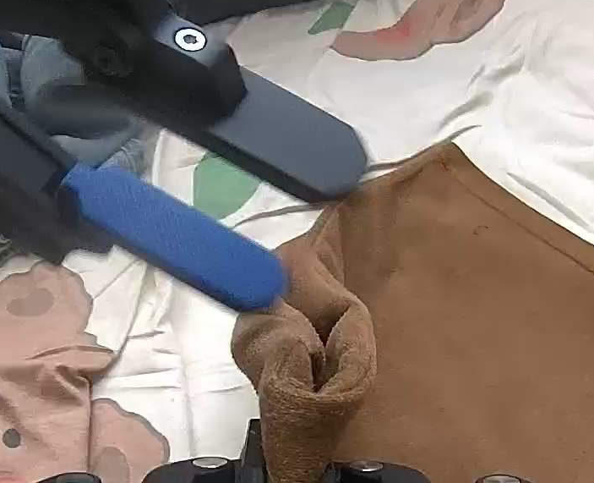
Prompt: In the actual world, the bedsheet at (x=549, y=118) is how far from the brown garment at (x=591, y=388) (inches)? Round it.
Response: Approx. 7 inches.

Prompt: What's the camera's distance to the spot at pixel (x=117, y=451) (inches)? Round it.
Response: Approx. 11 inches.

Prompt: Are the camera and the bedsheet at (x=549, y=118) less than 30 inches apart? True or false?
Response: True.

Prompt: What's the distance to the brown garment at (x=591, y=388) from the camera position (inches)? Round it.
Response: Approx. 10 inches.

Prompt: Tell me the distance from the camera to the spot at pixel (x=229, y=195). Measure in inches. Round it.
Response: Approx. 15 inches.

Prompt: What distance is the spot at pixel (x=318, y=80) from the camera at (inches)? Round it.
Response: Approx. 17 inches.

